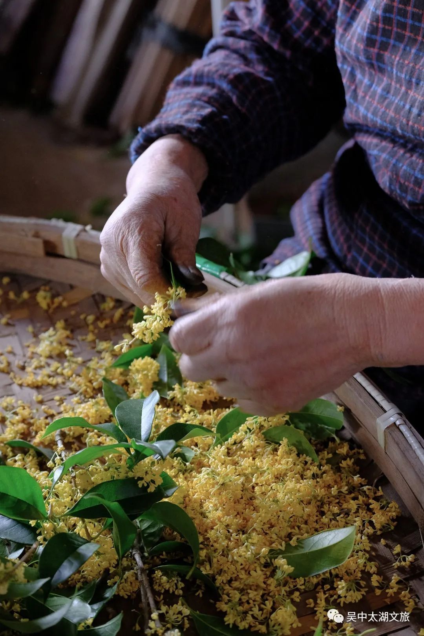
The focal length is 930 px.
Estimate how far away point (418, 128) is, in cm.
74.8
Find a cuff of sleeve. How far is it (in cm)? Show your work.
Location: (210, 150)
Opposite edges: (148, 124), (239, 198)
Span in the image = sqrt((239 - 148)^2 + (198 - 124)^2) = 117 px
Actual span: about 10.6 cm
Depth = focal length * actual span / span in the image = 930 * 10.6 / 117 = 84.3 cm
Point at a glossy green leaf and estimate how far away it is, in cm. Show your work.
Location: (123, 496)
Opposite edges: (66, 511), (176, 487)
Span in the image = sqrt((176 - 66)^2 + (511 - 487)^2) = 113 px
Actual span: about 7.8 cm
Depth = focal length * actual span / span in the image = 930 * 7.8 / 113 = 64.2 cm
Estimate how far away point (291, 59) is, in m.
0.87
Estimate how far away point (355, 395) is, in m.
0.73
